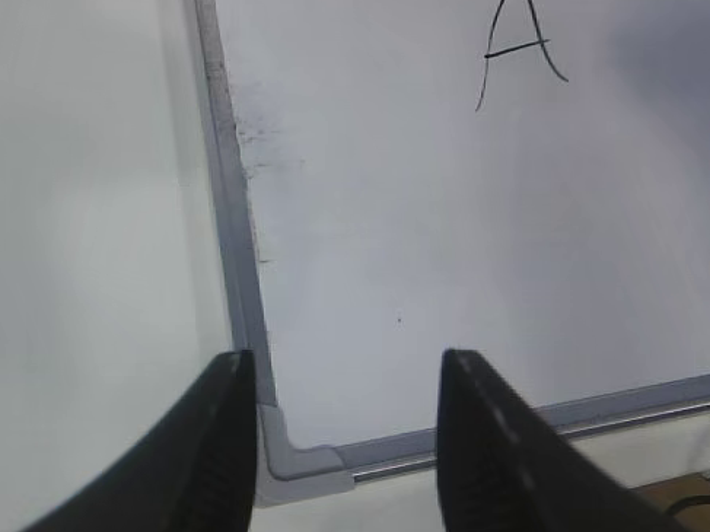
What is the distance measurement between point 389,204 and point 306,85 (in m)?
0.08

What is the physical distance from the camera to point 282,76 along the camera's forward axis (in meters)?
0.40

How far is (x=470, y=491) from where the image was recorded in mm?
101

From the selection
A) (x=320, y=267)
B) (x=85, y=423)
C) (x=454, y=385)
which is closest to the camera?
(x=454, y=385)

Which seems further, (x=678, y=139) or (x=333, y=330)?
(x=678, y=139)

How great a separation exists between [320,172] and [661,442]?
220 mm

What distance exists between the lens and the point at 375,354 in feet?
1.19

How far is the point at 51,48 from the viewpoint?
0.38 metres

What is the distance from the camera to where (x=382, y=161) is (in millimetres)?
390

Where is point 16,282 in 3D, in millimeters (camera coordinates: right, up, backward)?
(-164, -8, -348)

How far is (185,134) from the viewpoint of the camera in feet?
1.25

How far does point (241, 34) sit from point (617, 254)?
24.1 centimetres

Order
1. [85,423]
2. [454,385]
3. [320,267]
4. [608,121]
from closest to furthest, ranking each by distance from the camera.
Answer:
1. [454,385]
2. [85,423]
3. [320,267]
4. [608,121]

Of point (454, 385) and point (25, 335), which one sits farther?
point (25, 335)

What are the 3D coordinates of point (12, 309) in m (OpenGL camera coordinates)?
(-0.165, -0.021, -0.345)

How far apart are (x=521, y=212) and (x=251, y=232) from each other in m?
0.15

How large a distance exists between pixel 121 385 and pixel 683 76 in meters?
0.36

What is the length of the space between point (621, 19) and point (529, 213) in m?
0.14

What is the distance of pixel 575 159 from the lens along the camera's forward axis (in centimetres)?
40.7

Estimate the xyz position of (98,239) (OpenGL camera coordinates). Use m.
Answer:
(-0.129, 0.013, -0.359)

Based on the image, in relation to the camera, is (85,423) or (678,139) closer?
(85,423)

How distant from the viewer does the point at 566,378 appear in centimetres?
37.2

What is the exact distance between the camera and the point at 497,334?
0.37 metres
